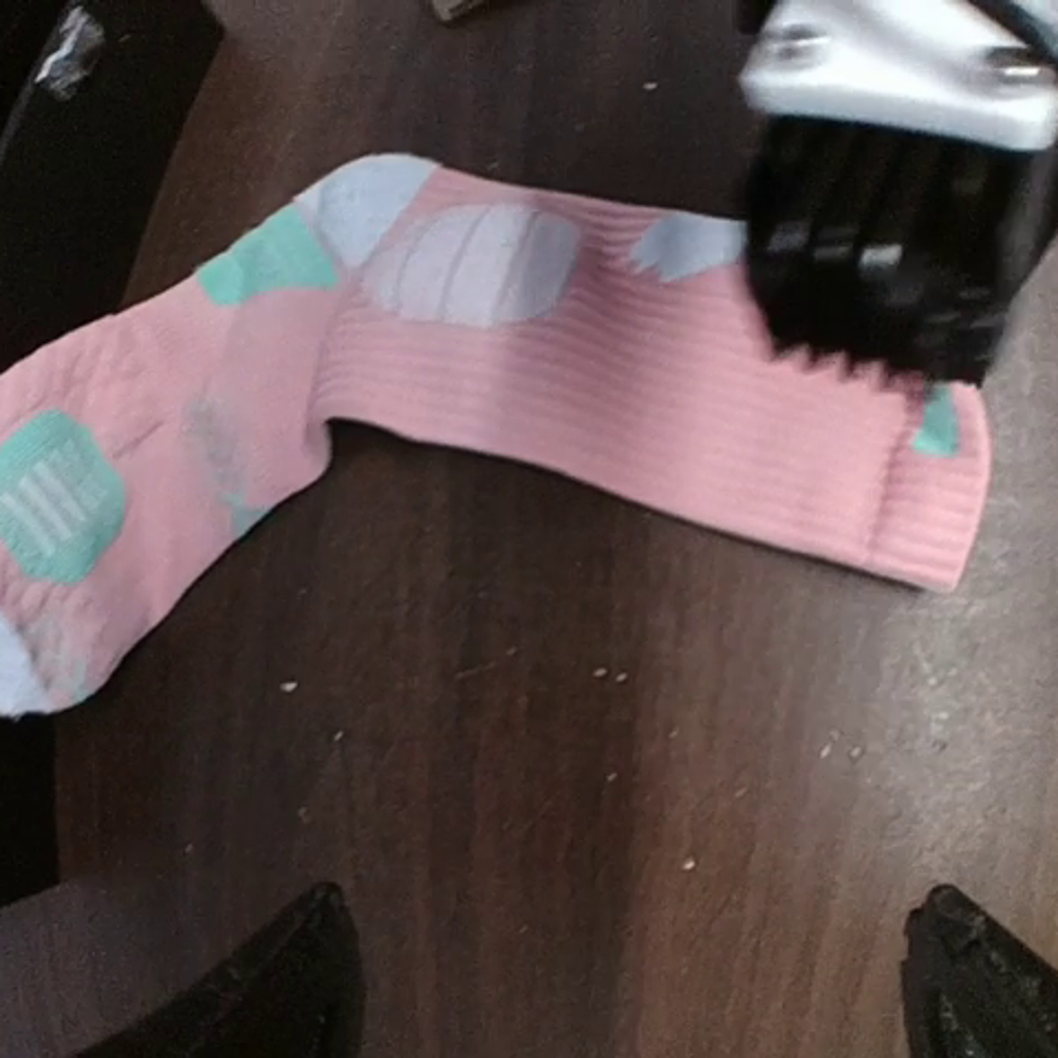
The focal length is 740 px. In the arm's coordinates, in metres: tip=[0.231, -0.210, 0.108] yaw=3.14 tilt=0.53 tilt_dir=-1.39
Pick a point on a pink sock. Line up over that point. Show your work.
Pink sock: pixel (574, 336)
Spot straight below the gripper: (672, 786)
Error right in the image ≈ -0.025 m
Error up in the image ≈ 0.122 m
Image right, in the arm's axes = (cos(yaw), sin(yaw)) = (cos(3.14), sin(3.14)) = (-1.000, 0.002)
Image up, in the arm's axes = (-sin(yaw), cos(yaw)) = (-0.002, -1.000)
Move = error right × image right + error up × image up = -0.025 × (-1.000, 0.002) + 0.122 × (-0.002, -1.000) = (0.025, -0.122) m
Goal = tip + move = (0.231, -0.210) + (0.025, -0.122) = (0.256, -0.332) m
Length of the move = √(0.025² + (-0.122)²) = 0.125 m
Lined up before the move (within 0.02 m)? 0.125 ≥ 0.02, so no
